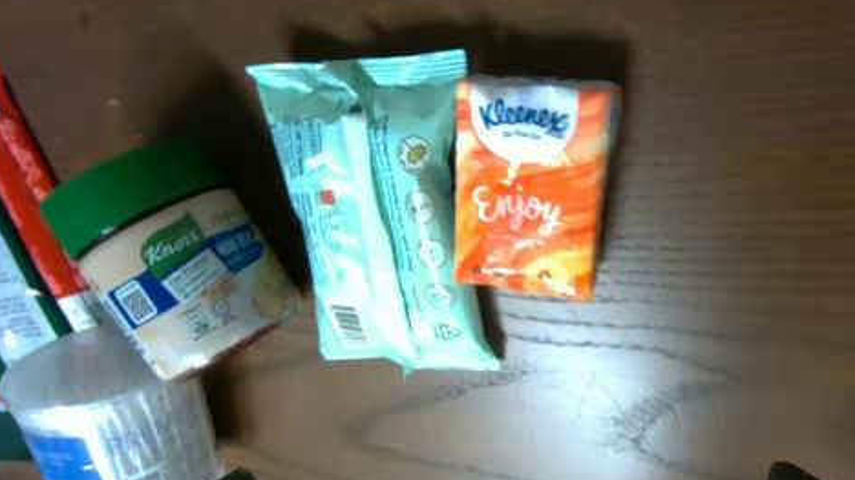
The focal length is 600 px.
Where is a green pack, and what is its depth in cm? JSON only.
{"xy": [358, 114], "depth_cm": 20.8}
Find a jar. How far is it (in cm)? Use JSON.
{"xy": [148, 219], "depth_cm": 21.6}
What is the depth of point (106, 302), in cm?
22.5
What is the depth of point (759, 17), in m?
0.188
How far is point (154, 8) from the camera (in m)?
0.245
